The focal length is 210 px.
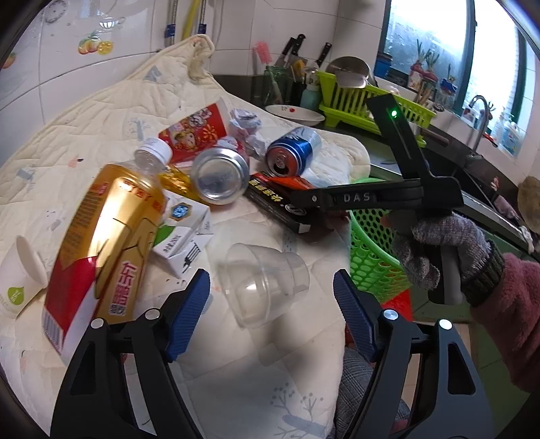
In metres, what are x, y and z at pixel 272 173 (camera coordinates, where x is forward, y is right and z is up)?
(0.306, 0.001, 0.067)

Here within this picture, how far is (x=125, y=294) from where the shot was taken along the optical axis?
0.345 ft

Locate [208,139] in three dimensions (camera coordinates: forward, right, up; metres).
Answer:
(0.283, -0.093, 0.115)

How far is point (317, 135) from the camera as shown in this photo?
1.093ft

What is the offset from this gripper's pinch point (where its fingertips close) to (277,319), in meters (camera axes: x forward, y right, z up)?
(0.029, 0.005, -0.050)

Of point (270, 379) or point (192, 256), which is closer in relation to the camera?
point (270, 379)

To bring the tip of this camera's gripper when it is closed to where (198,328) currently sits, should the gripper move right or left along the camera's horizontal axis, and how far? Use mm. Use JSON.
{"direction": "left", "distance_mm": 59}

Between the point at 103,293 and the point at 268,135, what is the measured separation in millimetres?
432

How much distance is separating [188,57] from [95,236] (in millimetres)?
480

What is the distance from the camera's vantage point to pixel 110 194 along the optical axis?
0.329 ft

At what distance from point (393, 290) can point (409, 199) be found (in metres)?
0.29

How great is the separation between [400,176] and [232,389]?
0.53 m

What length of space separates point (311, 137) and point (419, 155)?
0.676ft

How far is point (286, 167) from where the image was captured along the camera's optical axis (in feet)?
0.94

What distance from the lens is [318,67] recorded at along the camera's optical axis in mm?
700

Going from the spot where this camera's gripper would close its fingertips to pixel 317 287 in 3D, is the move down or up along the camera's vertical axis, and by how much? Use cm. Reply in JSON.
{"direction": "down", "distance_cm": 3.1}

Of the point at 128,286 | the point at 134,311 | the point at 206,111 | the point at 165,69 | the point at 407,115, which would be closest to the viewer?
the point at 128,286

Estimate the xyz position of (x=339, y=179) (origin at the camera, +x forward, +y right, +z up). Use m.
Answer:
(0.341, 0.115, 0.067)

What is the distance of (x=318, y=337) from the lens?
151 mm

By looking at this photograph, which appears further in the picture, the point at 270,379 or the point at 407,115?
the point at 407,115

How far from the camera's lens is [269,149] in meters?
0.28

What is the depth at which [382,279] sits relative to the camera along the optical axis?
32.1 centimetres

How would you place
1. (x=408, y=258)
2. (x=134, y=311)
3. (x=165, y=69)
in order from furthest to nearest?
(x=165, y=69), (x=408, y=258), (x=134, y=311)

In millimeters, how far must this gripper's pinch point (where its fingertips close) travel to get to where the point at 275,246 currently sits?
88

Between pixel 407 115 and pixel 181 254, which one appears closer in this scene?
pixel 181 254

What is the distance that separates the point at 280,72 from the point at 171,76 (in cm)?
46.5

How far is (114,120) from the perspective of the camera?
11.64 inches
